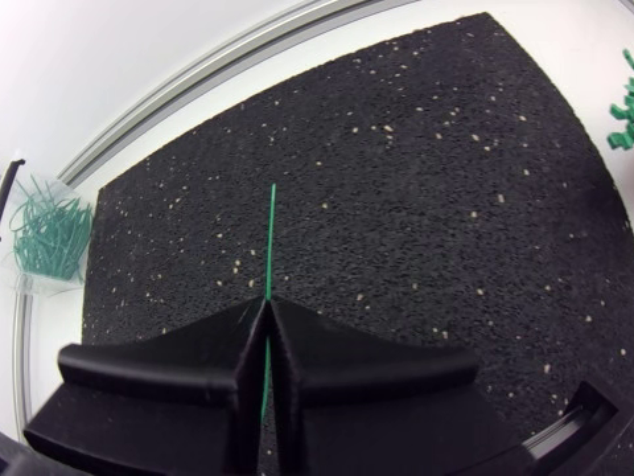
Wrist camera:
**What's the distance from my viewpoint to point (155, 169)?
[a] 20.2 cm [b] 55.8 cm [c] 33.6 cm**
c

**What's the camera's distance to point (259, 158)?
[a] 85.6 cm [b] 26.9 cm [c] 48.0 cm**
b

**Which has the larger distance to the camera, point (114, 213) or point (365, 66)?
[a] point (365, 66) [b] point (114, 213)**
b

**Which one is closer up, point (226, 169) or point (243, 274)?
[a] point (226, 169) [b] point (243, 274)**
b

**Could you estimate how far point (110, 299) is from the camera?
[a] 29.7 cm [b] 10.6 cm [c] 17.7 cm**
a

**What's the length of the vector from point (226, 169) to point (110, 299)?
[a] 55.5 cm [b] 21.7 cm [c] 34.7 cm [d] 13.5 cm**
b

